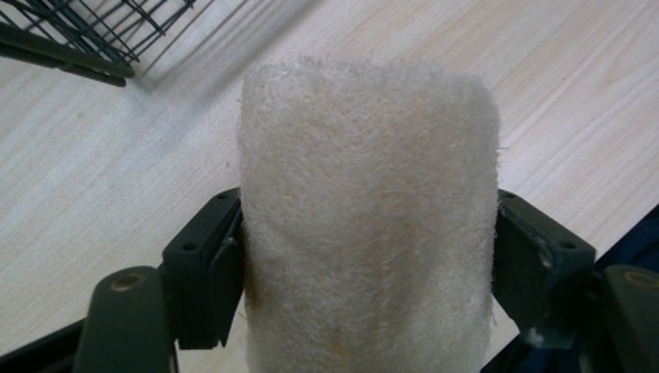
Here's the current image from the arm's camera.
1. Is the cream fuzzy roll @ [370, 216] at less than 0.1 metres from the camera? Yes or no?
yes
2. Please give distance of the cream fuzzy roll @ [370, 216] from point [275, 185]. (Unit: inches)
0.8 inches
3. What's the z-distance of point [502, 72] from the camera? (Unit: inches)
5.8 inches
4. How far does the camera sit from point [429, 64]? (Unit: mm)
141 millimetres
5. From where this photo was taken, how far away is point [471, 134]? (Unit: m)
0.071 metres
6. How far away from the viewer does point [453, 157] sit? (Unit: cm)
7.0 centimetres
